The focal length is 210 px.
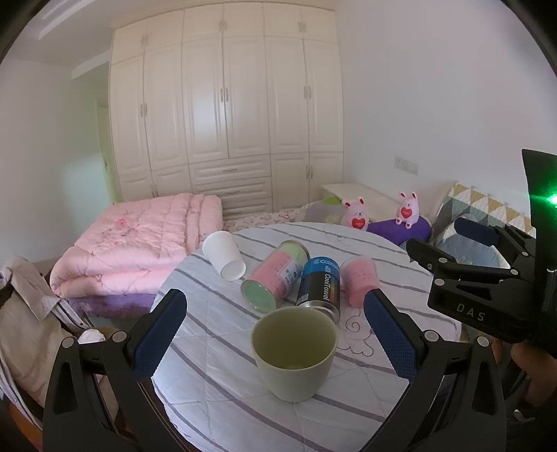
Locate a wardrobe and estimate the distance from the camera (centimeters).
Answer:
[227, 103], 169.2 centimeters

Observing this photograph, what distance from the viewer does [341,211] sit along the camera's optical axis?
133.6 centimetres

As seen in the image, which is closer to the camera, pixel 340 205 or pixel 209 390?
pixel 209 390

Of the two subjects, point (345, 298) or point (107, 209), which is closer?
point (345, 298)

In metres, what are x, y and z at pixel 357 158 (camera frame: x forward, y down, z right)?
(1.855, -0.675, 0.796)

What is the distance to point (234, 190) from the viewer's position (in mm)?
2041

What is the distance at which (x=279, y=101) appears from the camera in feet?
5.80

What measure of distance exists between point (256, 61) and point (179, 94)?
777 millimetres

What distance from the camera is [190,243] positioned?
37.94 inches

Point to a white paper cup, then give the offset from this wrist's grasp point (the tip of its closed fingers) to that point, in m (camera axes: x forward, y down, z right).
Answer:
[224,256], offset (0.252, 0.015, -0.089)

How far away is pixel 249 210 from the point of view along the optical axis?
2.15m

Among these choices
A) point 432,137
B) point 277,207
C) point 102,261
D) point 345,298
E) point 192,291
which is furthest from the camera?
point 277,207

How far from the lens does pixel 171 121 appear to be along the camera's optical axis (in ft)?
5.39

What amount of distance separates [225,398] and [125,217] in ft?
4.40

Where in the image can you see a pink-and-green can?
(275, 274)

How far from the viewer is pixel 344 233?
54.0cm

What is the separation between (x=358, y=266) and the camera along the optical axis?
1.073ft

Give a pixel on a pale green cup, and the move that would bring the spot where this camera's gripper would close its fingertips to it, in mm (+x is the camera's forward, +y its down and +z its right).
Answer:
(294, 354), offset (95, 117, 25)

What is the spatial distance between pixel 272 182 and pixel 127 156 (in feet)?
4.91

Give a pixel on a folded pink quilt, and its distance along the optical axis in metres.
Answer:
[139,250], 0.791 metres

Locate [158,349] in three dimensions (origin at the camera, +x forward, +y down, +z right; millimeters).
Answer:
(70, 51, -49)

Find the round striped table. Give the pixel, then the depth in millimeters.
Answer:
(216,400), 184 millimeters

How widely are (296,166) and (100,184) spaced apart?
2917mm
